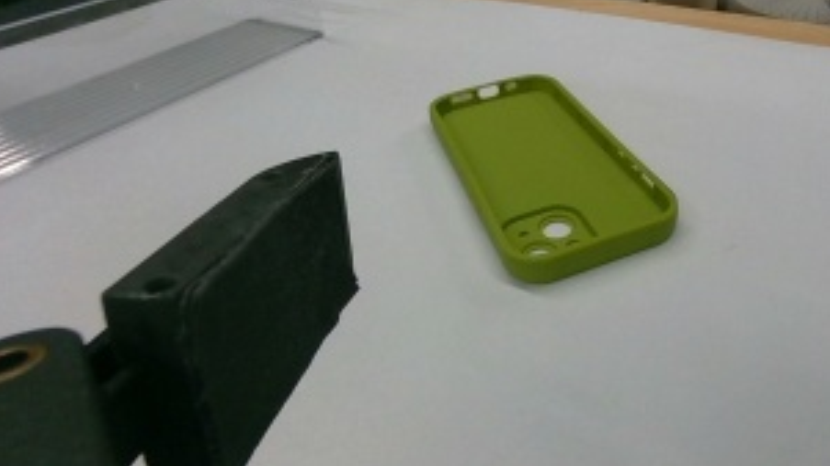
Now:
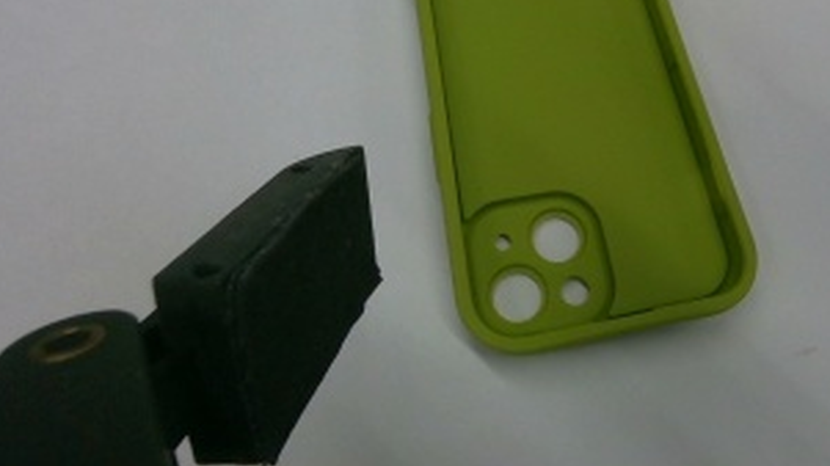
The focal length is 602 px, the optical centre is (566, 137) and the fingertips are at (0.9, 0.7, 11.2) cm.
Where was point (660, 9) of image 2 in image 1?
[592, 123]
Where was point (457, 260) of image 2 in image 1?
[499, 242]
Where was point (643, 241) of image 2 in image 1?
[609, 214]
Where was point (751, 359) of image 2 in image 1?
[696, 254]
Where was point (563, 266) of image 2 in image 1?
[564, 238]
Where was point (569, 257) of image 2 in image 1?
[566, 234]
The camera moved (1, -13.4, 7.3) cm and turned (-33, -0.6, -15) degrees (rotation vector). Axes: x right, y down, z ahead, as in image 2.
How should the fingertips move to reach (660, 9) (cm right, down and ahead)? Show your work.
In image 1: (592, 123)
Lens distortion: small
Corrected for the turn = (592, 123) rotated by (33, 0.6, 15) degrees = (660, -258)
Parallax in y = -258 - 9 = -267 px
Pixels from centre = -258 - 137 = -395 px
Depth = (focal length · move down - pixels from centre · move ahead) / parallax = (602 · (-13.4) - (-395) · 7.3) / (-267) = (-8066.8 - (-2883.5)) / (-267) = -5183.3 / (-267) = 19.4 cm
Right of the camera = (x - centre x) · depth / focal length = (660 - 566) · 19.4 / 602 = 3.0 cm
Down from the camera = (y - centre y) · depth / focal length = (9 - 137) · 19.4 / 602 = -4.1 cm
Offset = (right, down, depth) - fingertips = (3.0, -4.1, 19.4) - (0.9, 0.7, 11.2) = (2.1, -4.8, 8.2) cm
Between the fingers? no
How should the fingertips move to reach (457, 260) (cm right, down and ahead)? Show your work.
In image 1: (499, 242)
Lens distortion: small
Corrected for the turn = (499, 242) rotated by (33, 0.6, 15) degrees = (522, -138)
Parallax in y = -138 - 260 = -398 px
Pixels from centre = -138 - 137 = -275 px
Depth = (focal length · move down - pixels from centre · move ahead) / parallax = (602 · (-13.4) - (-275) · 7.3) / (-398) = (-8066.8 - (-2007.5)) / (-398) = -6059.3 / (-398) = 15.2 cm
Right of the camera = (x - centre x) · depth / focal length = (457 - 566) · 15.2 / 602 = -2.8 cm
Down from the camera = (y - centre y) · depth / focal length = (260 - 137) · 15.2 / 602 = 3.1 cm
Offset = (right, down, depth) - fingertips = (-2.8, 3.1, 15.2) - (0.9, 0.7, 11.2) = (-3.7, 2.4, 4.0) cm
Between the fingers? no
